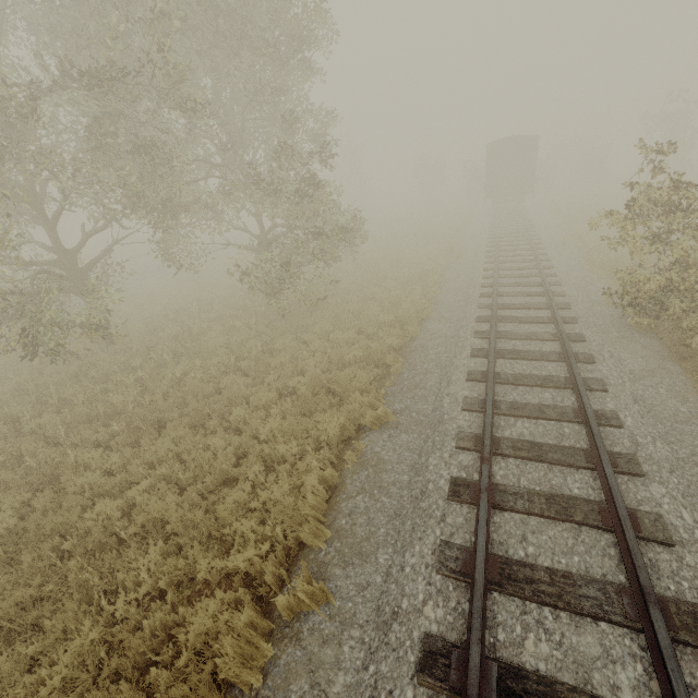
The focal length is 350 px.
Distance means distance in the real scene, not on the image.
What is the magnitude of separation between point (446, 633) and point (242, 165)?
48.2 ft

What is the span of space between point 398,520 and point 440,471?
1.00 metres

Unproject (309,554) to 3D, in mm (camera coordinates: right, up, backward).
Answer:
(-549, -2837, -4816)

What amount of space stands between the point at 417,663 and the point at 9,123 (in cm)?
1273

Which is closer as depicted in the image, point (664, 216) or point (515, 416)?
point (515, 416)

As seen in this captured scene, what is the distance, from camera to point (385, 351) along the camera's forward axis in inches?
378

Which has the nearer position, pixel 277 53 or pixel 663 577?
pixel 663 577

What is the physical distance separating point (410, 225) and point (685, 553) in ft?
94.1

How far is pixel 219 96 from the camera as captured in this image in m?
12.1

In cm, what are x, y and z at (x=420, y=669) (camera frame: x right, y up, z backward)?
(67, -300, -327)

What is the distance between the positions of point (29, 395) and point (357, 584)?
35.7ft

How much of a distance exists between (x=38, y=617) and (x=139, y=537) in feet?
4.60

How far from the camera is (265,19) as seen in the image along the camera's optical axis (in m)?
10.4

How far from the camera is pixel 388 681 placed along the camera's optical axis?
10.8 ft

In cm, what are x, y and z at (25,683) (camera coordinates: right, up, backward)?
(-375, -388, -405)

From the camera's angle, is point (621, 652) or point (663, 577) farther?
point (663, 577)

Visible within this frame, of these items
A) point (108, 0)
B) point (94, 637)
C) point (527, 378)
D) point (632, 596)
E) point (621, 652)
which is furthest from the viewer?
point (108, 0)

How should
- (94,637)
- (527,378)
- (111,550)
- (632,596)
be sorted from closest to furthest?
(632,596) < (94,637) < (111,550) < (527,378)

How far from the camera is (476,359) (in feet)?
26.8

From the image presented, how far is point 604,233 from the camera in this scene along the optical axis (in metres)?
18.2

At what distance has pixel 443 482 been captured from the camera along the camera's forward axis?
17.0 ft

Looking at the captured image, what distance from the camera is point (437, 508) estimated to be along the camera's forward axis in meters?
4.80

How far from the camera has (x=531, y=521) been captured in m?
4.45
